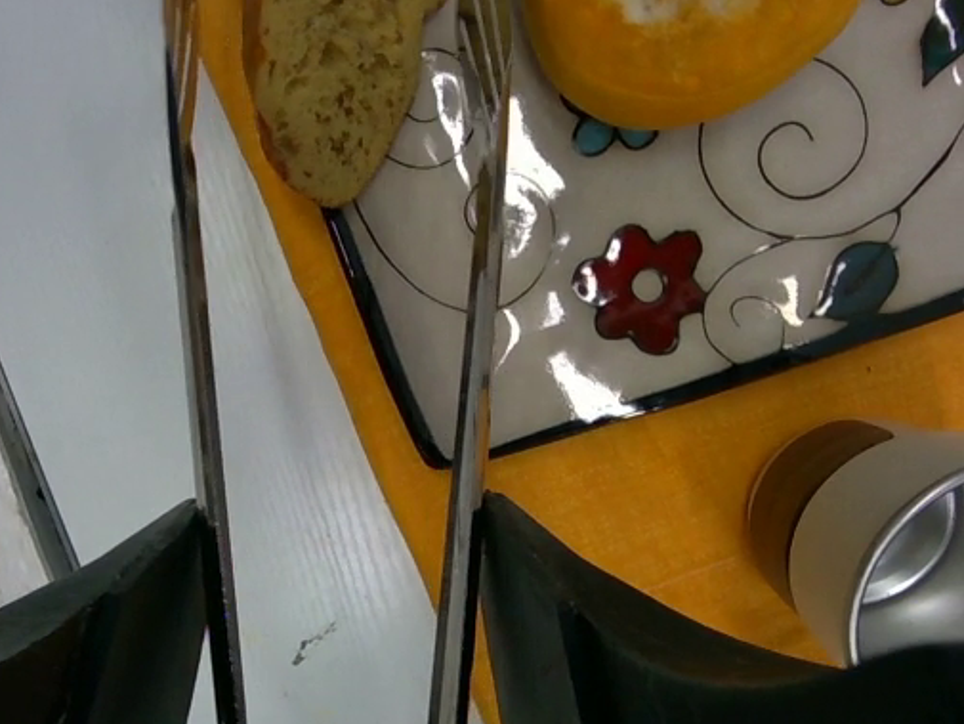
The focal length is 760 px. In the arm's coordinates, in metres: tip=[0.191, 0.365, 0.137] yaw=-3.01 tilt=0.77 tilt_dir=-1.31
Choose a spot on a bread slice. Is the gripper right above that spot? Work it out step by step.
Bread slice: at (336, 52)
Spot straight below the gripper: (394, 436)
Gap right in the image ≈ -0.010 m
Gap up in the image ≈ 0.106 m
Image right, in the arm's axes = (cos(yaw), sin(yaw)) = (cos(-3.01), sin(-3.01)) = (-0.991, -0.131)
Image up, in the arm's axes = (-sin(yaw), cos(yaw)) = (0.131, -0.991)
Move = gap right · image right + gap up · image up = -0.010 · (-0.991, -0.131) + 0.106 · (0.131, -0.991) = (0.024, -0.104) m
New position = tip + move = (0.191, 0.365) + (0.024, -0.104) = (0.215, 0.261) m
Distance to move = √(0.024² + (-0.104)²) = 0.107 m
Lined up (within 0.02 m)? 0.107 ≥ 0.02, so no
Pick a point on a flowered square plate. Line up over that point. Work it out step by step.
Flowered square plate: at (653, 340)
Spot straight below the gripper: (394, 436)
Gap right in the image ≈ 0.079 m
Gap up in the image ≈ 0.031 m
Image right, in the arm's axes = (cos(yaw), sin(yaw)) = (cos(-3.01), sin(-3.01)) = (-0.991, -0.131)
Image up, in the arm's axes = (-sin(yaw), cos(yaw)) = (0.131, -0.991)
Move = gap right · image right + gap up · image up = 0.079 · (-0.991, -0.131) + 0.031 · (0.131, -0.991) = (-0.074, -0.041) m
New position = tip + move = (0.191, 0.365) + (-0.074, -0.041) = (0.117, 0.324) m
Distance to move = √((-0.074)² + (-0.041)²) = 0.085 m
Lined up before the move (within 0.02 m)? 0.085 ≥ 0.02, so no
